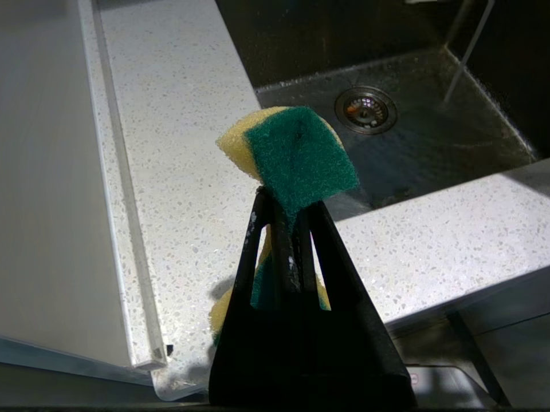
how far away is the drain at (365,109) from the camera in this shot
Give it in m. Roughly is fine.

Its depth is about 0.73 m.

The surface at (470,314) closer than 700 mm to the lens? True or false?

false

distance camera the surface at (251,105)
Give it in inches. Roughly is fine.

Its depth is about 16 in.

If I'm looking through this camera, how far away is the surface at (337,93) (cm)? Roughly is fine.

Roughly 74 cm.

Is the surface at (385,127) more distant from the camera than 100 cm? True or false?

false

